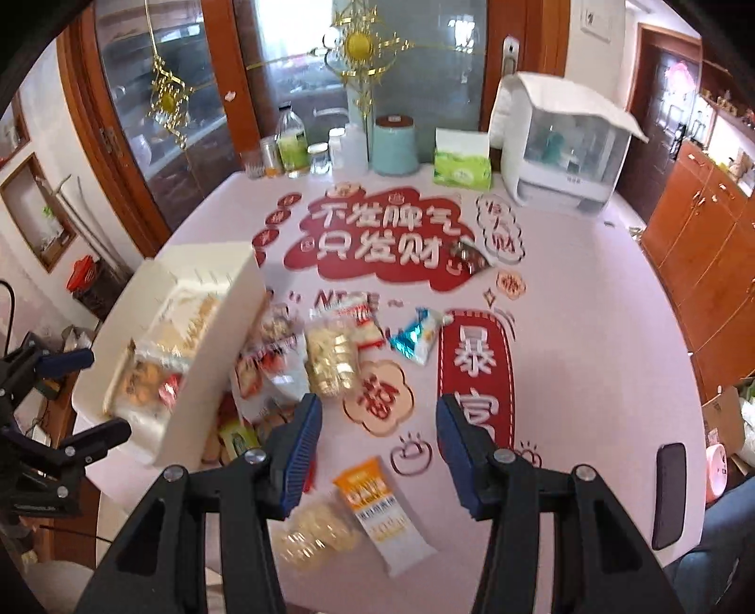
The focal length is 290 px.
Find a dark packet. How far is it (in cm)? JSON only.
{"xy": [467, 254], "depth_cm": 42.5}
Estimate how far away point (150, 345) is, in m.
0.31
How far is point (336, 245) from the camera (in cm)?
47.4
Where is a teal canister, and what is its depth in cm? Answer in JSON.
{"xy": [396, 144], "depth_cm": 54.4}
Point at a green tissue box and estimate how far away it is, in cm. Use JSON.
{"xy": [462, 166], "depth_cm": 53.6}
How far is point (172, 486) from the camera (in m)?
0.06
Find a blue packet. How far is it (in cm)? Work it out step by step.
Position in the image: (415, 336)
Edge pixels: (403, 357), (431, 310)
Span in pixels = sqrt((431 - 403)^2 + (357 - 310)^2) = 55 px
Real span: about 6.6 cm
Depth = focal length * real span / span in pixels = 290 * 6.6 / 55 = 34.8 cm
